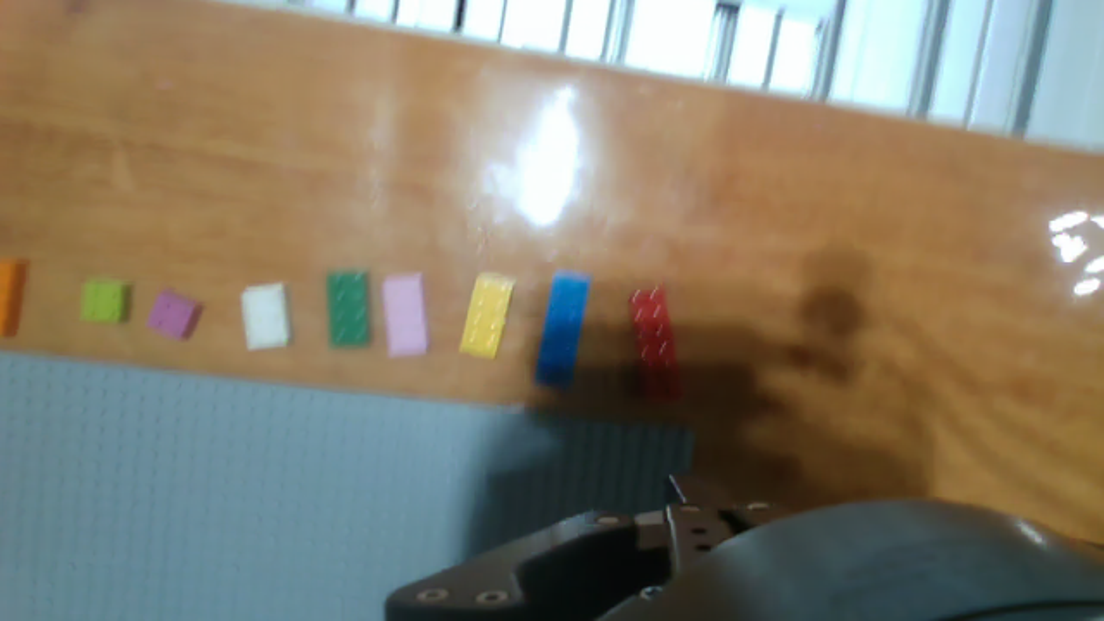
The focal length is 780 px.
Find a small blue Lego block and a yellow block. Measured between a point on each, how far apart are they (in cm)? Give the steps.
Small blue Lego block: pixel (570, 292), depth: about 33.9 cm
Yellow block: pixel (485, 325), depth: about 33.8 cm
Gap across the image: about 3.9 cm
Depth gap = 33.9 - 33.8 = 0.1 cm
Distance = sqrt(gap across the image^2 + depth gap^2) = sqrt(3.9^2 + 0.1^2) = 3.9 cm
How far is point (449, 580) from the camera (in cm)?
11.1
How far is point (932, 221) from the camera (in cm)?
34.6
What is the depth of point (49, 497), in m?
0.345
